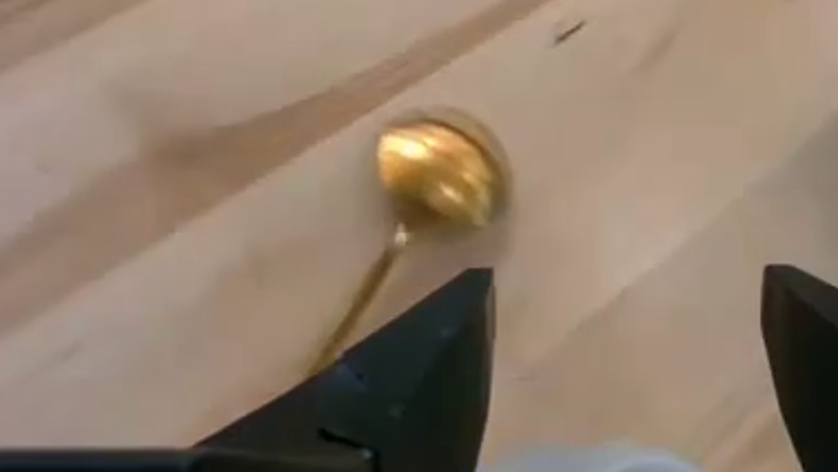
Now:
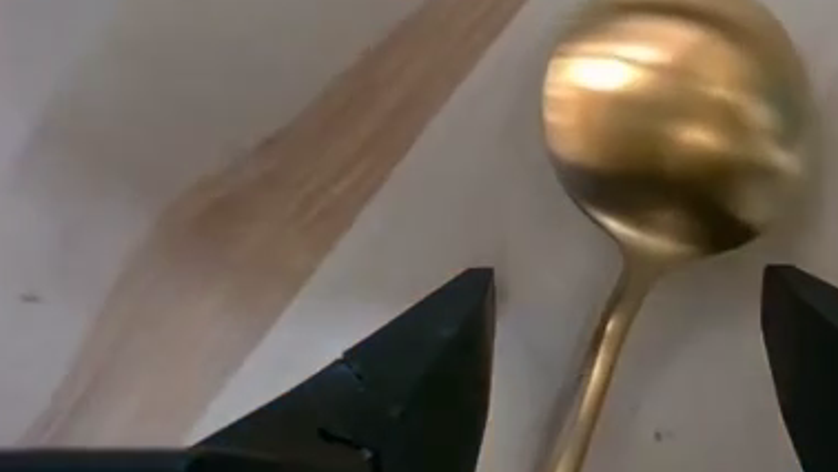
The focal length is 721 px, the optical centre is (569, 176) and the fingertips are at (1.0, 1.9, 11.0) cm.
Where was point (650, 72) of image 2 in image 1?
[436, 152]
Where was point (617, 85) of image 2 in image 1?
[418, 152]
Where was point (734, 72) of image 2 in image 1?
[478, 170]
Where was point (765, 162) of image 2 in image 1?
[482, 214]
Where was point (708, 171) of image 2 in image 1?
[452, 207]
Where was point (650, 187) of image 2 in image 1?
[420, 205]
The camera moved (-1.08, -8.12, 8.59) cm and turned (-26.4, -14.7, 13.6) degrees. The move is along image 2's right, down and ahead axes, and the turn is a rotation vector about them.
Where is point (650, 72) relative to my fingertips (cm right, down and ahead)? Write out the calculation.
Match in image 1: (436, 152)
Lens distortion: small
Corrected for the turn = (436, 152) rotated by (26.4, 14.7, -13.6) degrees = (574, -193)
Disparity in y = -193 - 72 = -265 px
Pixels from centre = -193 - 176 = -369 px
Depth = (focal length × move down - pixels from centre × move ahead) / disparity = (721 × (-8.12) - (-369) × 8.59) / (-265) = (-5854.52 - (-3169.71)) / (-265) = -2684.81 / (-265) = 10.1 cm
Right of the camera = (x - centre x) × depth / focal length = (650 - 569) × 10.1 / 721 = 1.1 cm
Down from the camera = (y - centre y) × depth / focal length = (72 - 176) × 10.1 / 721 = -1.5 cm
Offset = (right, down, depth) - fingertips = (1.1, -1.5, 10.1) - (1.0, 1.9, 11.0) = (0.1, -3.4, -0.9) cm
Is that point where the fingertips would close? no
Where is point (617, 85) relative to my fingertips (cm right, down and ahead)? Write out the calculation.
Match in image 1: (418, 152)
Lens distortion: small
Corrected for the turn = (418, 152) rotated by (26.4, 14.7, -13.6) degrees = (556, -186)
Disparity in y = -186 - 85 = -271 px
Pixels from centre = -186 - 176 = -362 px
Depth = (focal length × move down - pixels from centre × move ahead) / disparity = (721 × (-8.12) - (-362) × 8.59) / (-271) = (-5854.52 - (-3109.58)) / (-271) = -2744.94 / (-271) = 10.1 cm
Right of the camera = (x - centre x) × depth / focal length = (617 - 569) × 10.1 / 721 = 0.7 cm
Down from the camera = (y - centre y) × depth / focal length = (85 - 176) × 10.1 / 721 = -1.3 cm
Offset = (right, down, depth) - fingertips = (0.7, -1.3, 10.1) - (1.0, 1.9, 11.0) = (-0.3, -3.2, -0.9) cm
Is that point where the fingertips would close? no
